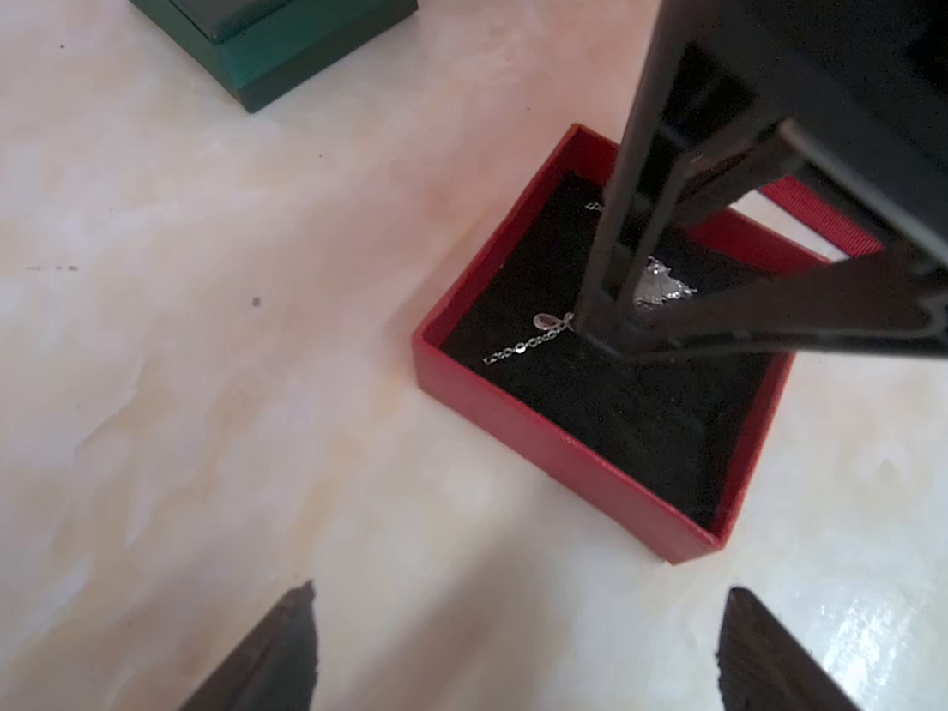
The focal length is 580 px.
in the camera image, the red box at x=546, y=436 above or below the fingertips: above
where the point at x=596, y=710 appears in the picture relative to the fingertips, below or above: below
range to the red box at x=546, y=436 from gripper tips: 4.3 centimetres
